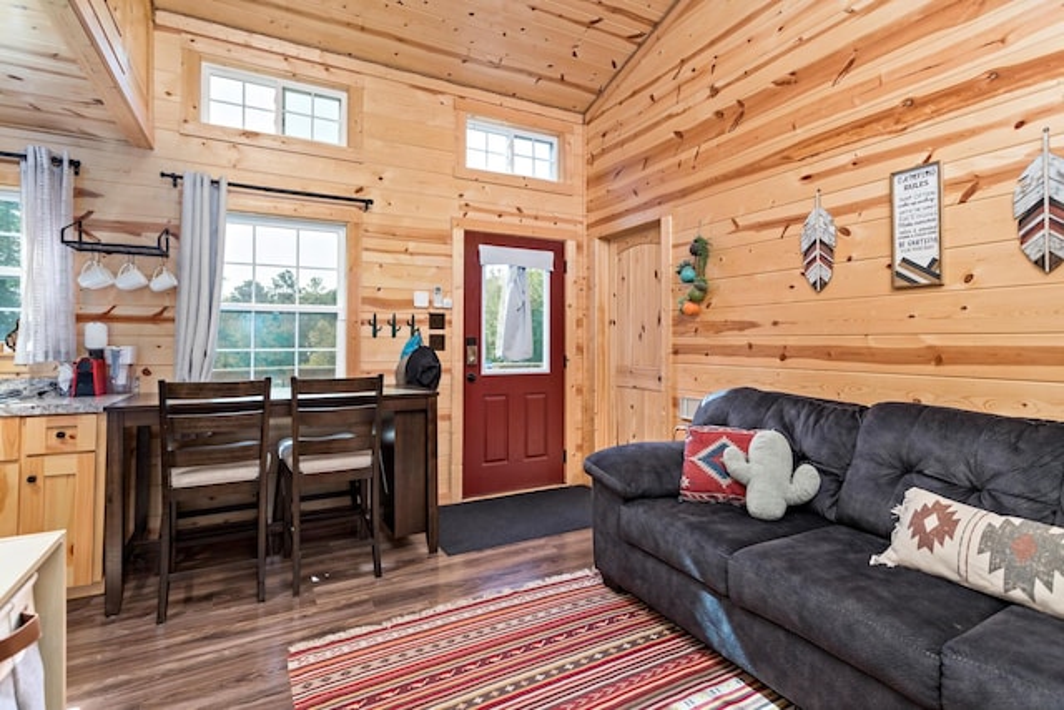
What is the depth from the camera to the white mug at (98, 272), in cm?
296.9
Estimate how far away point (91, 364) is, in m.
2.854
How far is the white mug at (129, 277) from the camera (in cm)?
304.5
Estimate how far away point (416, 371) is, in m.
3.557
